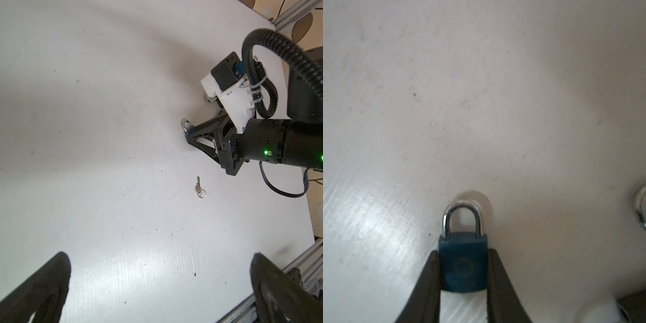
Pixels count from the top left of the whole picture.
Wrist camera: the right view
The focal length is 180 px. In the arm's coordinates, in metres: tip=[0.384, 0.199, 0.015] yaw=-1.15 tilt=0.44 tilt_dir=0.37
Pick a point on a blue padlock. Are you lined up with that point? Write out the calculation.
Blue padlock: pixel (463, 261)
Spot straight below the gripper: (461, 260)
Offset right in the picture ≈ 0.001 m
Offset up in the picture ≈ 0.004 m
Picture right, in the arm's axes = (cos(yaw), sin(yaw)) = (cos(-1.15), sin(-1.15)) = (0.408, -0.913)
Picture up, in the arm's axes = (-sin(yaw), cos(yaw)) = (0.913, 0.408)
Move = offset right × picture right + offset up × picture up = 0.001 × (0.408, -0.913) + 0.004 × (0.913, 0.408) = (0.004, 0.001) m
Goal = tip + move = (0.384, 0.199) + (0.004, 0.001) = (0.388, 0.200) m
Length of the move = √(0.004² + 0.001²) = 0.004 m
Lined up (within 0.02 m)? 0.004 < 0.02, so yes
